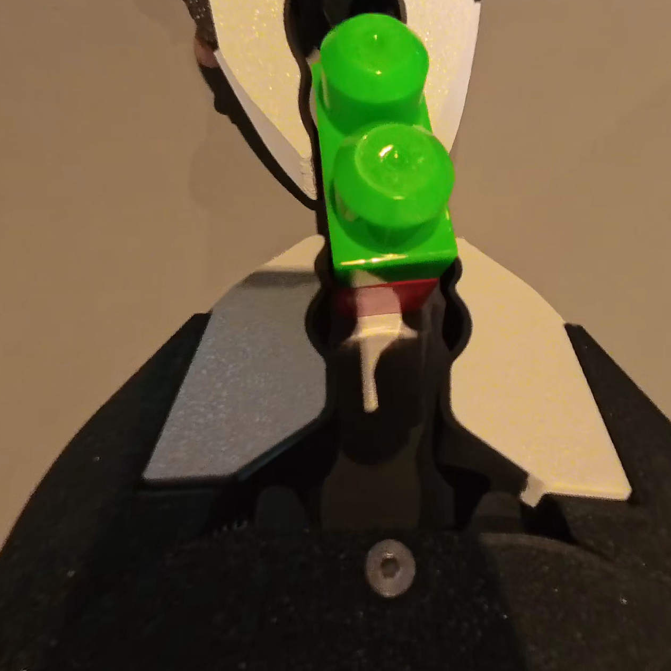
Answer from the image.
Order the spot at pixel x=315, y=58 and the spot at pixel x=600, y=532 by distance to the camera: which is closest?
The spot at pixel x=600, y=532.

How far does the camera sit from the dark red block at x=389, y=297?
Approximately 12.3 cm.

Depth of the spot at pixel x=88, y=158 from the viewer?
Approximately 17.4 cm.

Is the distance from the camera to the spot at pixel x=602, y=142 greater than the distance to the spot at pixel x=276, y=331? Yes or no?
Yes.

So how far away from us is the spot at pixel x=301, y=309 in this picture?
Approximately 9.7 cm.

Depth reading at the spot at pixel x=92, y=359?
Approximately 16.0 cm.

